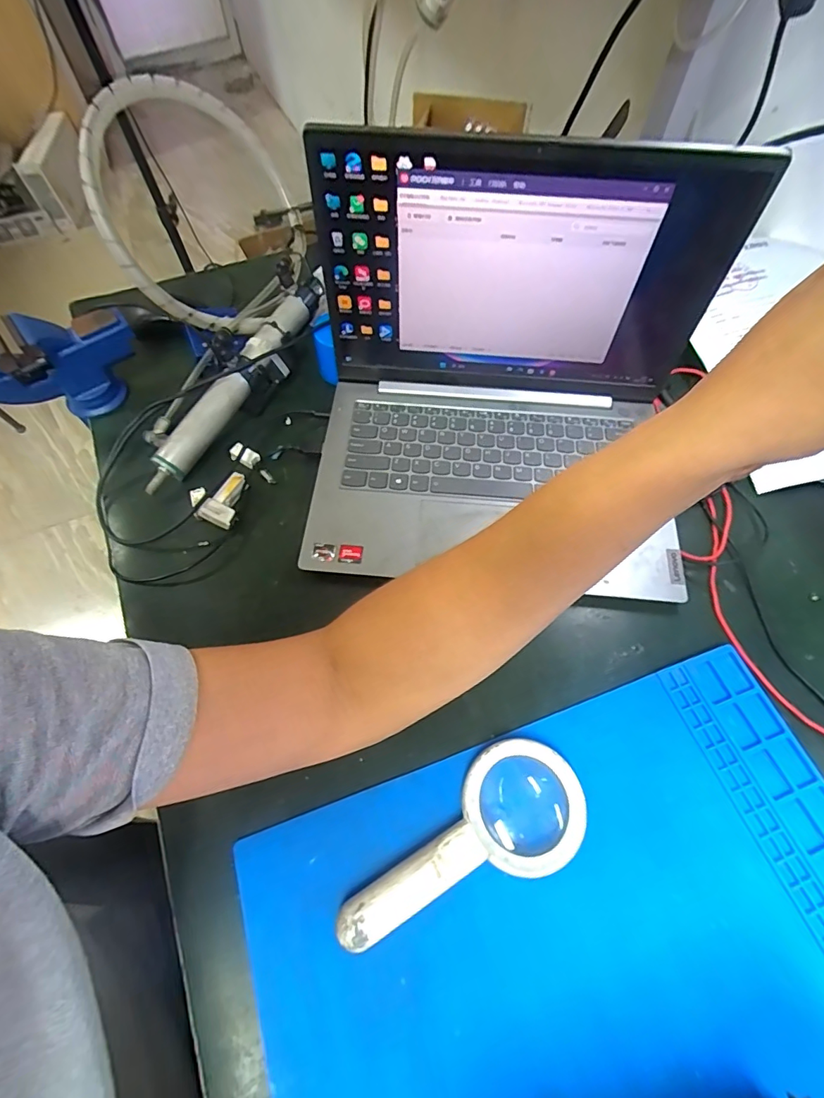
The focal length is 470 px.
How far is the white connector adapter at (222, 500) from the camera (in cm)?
42.8
